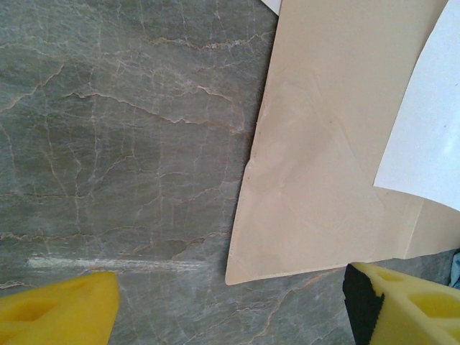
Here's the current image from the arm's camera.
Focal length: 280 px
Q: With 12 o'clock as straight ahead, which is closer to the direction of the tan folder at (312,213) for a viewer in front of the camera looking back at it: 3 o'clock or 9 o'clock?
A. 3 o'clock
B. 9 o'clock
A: B
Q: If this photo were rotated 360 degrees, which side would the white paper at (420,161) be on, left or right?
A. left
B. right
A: B
